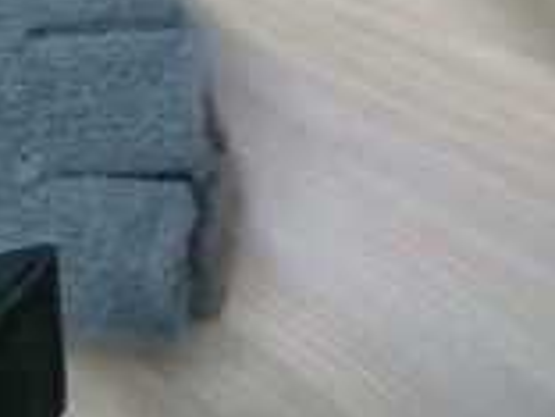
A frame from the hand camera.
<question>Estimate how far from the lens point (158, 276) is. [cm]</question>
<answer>13.0cm</answer>
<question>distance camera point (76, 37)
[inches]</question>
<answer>5.4in</answer>
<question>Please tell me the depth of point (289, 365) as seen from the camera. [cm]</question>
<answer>12.9cm</answer>
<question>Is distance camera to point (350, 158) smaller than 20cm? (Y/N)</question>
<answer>Y</answer>
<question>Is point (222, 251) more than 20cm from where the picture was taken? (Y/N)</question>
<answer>N</answer>
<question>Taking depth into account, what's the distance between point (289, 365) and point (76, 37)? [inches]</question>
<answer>2.7in</answer>
